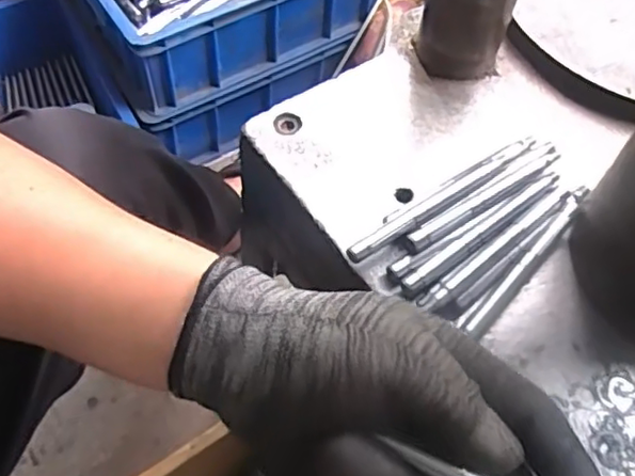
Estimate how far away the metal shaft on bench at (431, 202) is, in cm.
44.0
